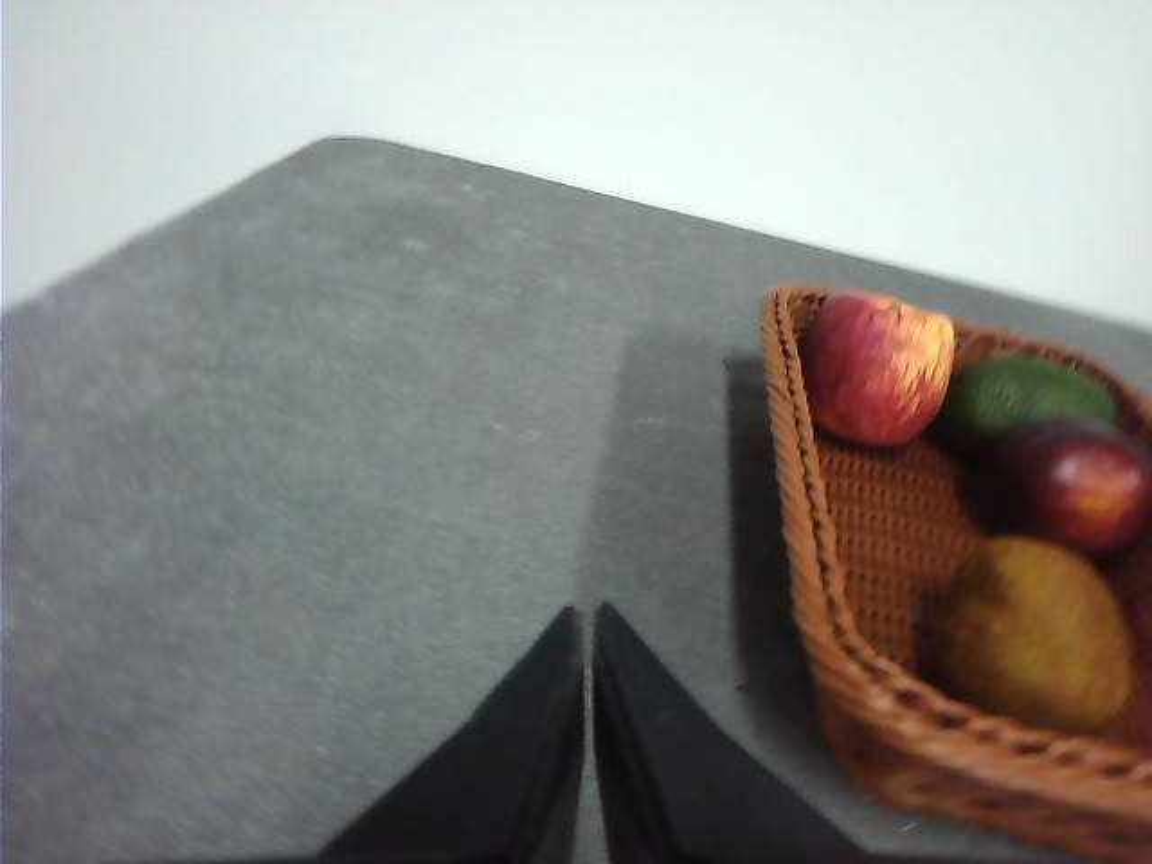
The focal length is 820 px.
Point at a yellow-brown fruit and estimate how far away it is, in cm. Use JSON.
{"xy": [1030, 630], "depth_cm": 25.0}
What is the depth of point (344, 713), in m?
0.23
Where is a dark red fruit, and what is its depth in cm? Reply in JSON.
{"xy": [1077, 483], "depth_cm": 33.1}
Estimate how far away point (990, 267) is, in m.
0.71
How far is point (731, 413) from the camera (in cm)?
43.1
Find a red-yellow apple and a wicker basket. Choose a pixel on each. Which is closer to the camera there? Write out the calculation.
Red-yellow apple: at (877, 366), depth: about 37.2 cm
Wicker basket: at (812, 540), depth: about 25.2 cm
Compare the depths: 25.2 < 37.2
Answer: wicker basket
